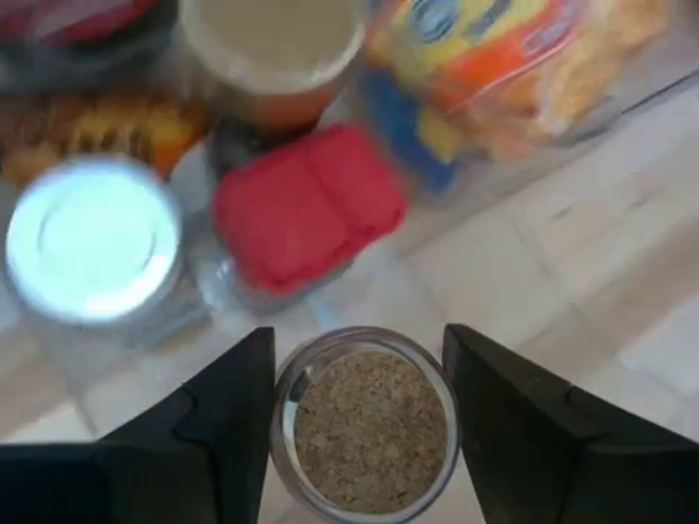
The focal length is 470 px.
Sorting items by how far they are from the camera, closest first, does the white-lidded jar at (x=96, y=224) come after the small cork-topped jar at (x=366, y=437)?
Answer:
yes
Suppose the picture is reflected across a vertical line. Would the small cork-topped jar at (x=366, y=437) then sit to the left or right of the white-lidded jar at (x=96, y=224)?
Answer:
left
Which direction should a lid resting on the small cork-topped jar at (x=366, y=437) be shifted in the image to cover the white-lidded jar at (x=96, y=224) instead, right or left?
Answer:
left
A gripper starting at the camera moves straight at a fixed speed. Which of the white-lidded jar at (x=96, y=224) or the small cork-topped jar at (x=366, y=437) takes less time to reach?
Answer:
the small cork-topped jar
